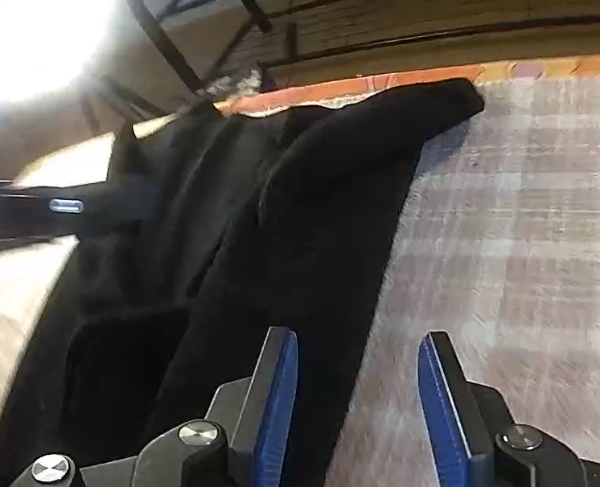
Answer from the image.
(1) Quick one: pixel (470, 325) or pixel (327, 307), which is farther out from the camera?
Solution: pixel (327, 307)
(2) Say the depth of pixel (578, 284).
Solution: 16.2 centimetres
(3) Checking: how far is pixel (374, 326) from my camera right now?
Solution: 19.4 centimetres
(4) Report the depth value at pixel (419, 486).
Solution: 15.0 centimetres
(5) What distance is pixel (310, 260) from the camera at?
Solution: 22.1 centimetres
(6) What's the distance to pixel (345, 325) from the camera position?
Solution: 19.8 centimetres
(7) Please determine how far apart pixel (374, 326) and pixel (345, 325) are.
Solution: 1.2 centimetres
